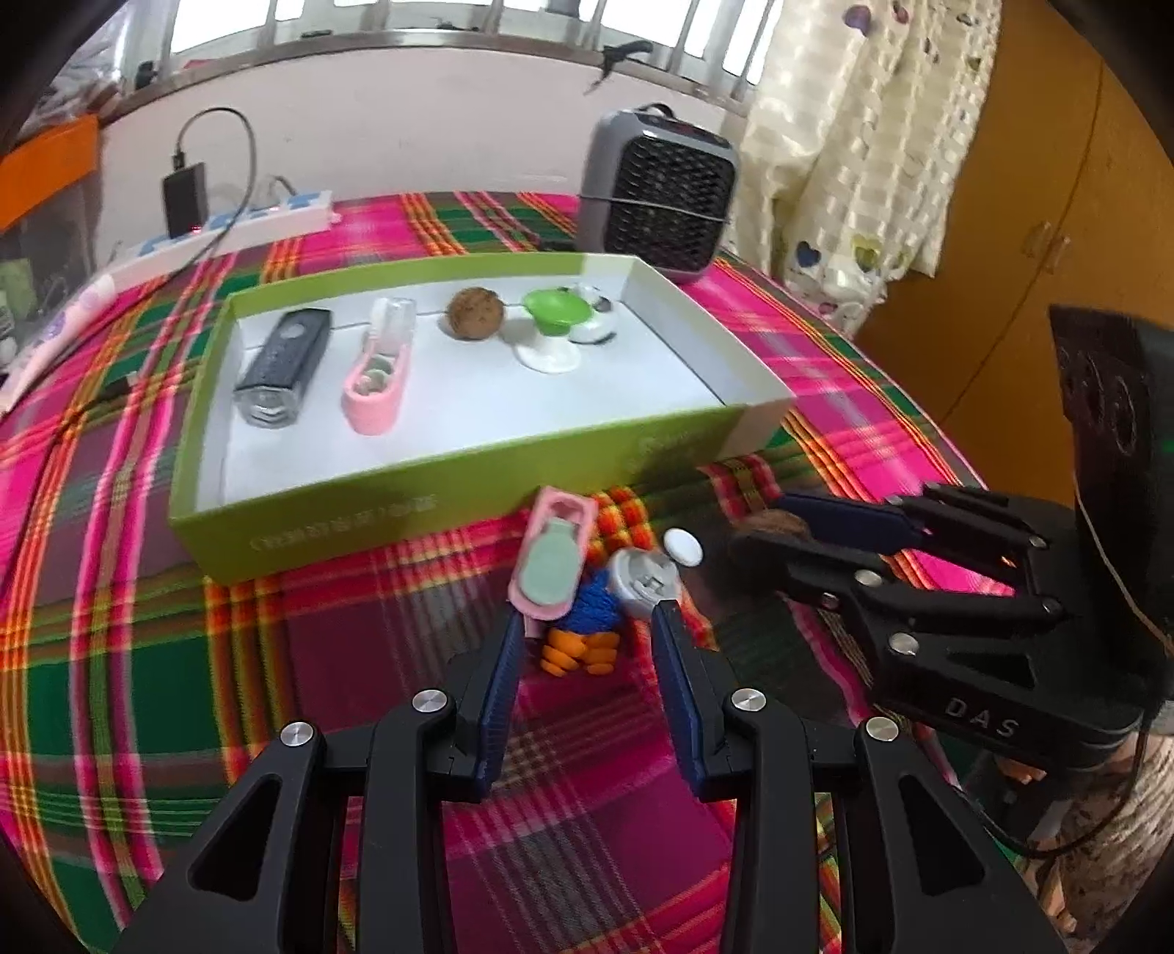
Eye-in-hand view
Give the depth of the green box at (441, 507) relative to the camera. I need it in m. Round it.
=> About 0.13 m.
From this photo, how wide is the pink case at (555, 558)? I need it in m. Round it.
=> Something like 0.02 m.
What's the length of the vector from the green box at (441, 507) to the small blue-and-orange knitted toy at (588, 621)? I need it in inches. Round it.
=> They're about 2 in apart.
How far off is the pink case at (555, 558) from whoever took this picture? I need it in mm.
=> It's 125 mm away.
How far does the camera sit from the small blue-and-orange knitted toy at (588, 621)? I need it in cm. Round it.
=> Looks like 12 cm.
